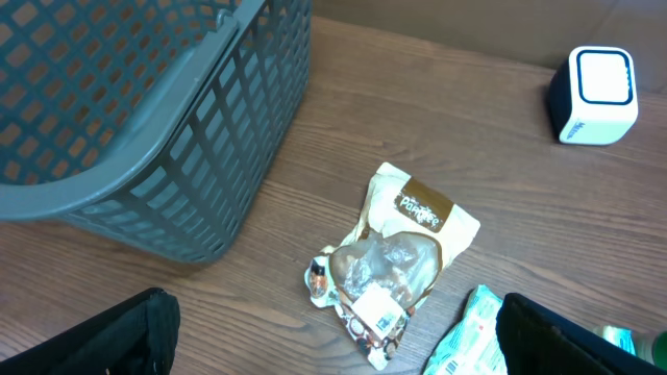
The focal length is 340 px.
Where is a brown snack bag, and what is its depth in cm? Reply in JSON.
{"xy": [371, 276], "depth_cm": 38.9}
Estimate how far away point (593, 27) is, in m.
0.52
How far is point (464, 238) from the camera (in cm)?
44.1
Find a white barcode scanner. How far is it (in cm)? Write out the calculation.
Location: (594, 107)
Endpoints: (593, 46), (593, 144)
Apparent span = 144 - 46 = 98 px
Actual span: about 14.2 cm
Distance from the camera = focal length * actual span / apparent span = 340 * 14.2 / 98 = 49.3 cm
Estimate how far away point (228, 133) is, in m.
0.32
